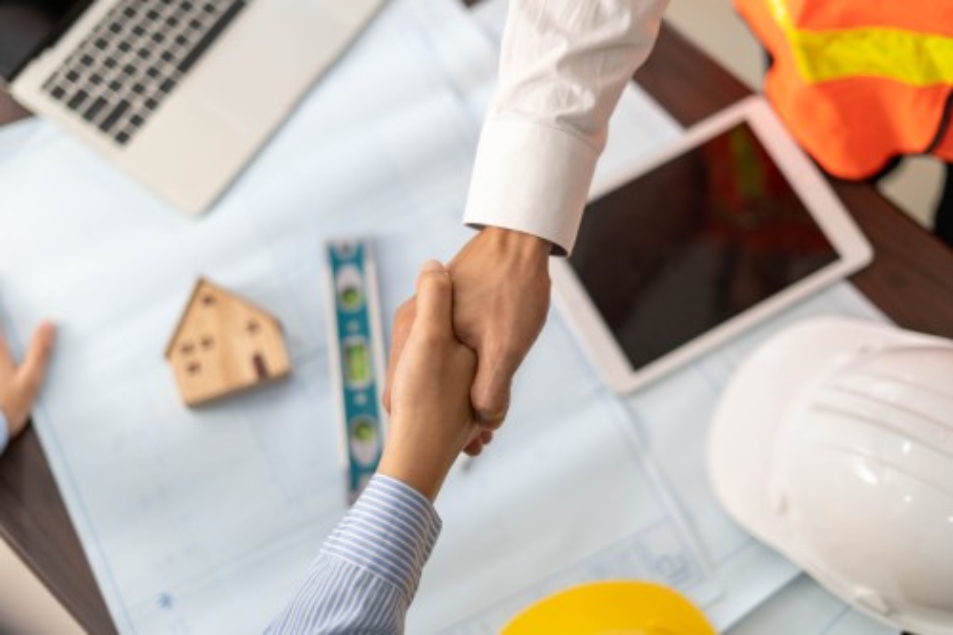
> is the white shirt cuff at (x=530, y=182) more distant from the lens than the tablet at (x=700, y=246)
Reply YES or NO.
NO
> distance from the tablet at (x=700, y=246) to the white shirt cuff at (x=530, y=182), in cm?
21.7 centimeters
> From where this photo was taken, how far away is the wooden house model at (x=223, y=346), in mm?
1102 millimeters
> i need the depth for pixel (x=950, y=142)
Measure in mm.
1092 millimeters
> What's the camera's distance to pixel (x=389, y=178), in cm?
118.4 centimeters
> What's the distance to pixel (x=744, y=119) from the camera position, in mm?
1172 millimeters
